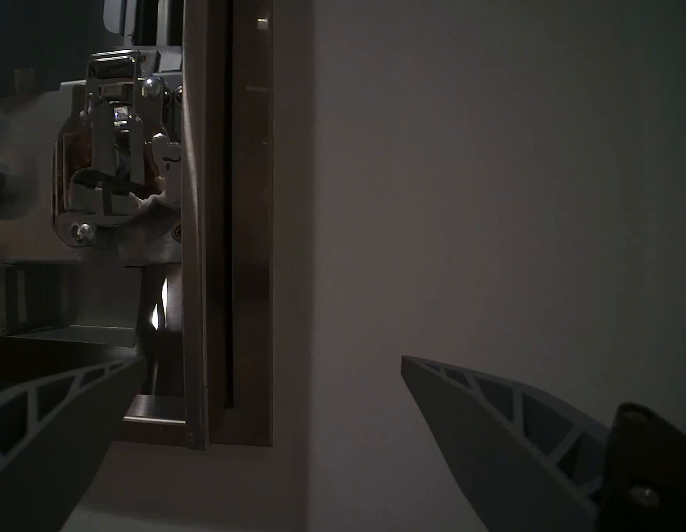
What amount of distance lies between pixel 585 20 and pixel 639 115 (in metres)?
0.07

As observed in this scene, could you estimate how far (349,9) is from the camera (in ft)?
0.73

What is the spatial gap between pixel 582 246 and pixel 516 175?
64 mm

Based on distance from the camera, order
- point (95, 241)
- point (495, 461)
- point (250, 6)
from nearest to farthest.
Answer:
point (495, 461) → point (95, 241) → point (250, 6)

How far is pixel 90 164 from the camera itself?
0.17 meters

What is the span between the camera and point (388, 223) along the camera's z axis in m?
0.23

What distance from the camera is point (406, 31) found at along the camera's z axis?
0.23 meters

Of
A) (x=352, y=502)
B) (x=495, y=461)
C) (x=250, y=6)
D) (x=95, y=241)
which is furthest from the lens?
(x=352, y=502)

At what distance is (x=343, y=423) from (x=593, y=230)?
201 millimetres

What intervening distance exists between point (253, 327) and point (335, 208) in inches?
3.44

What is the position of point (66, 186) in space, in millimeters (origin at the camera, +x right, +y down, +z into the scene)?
(-135, -40, 163)

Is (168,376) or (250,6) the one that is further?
(250,6)

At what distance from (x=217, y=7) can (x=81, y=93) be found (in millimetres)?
85

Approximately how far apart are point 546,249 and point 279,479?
224 millimetres

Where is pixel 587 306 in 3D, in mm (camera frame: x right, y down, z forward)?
(159, 26, 250)

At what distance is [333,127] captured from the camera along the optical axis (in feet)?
0.74

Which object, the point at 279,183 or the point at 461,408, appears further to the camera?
the point at 279,183

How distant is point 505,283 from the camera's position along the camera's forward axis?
0.24 meters

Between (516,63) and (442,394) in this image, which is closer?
(442,394)

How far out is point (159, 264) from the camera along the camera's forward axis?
0.19 meters

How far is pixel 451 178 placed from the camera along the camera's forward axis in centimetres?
23.5

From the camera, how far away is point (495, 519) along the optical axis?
0.08 metres

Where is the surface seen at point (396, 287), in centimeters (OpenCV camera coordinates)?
(3.3, 1.3, 23.7)
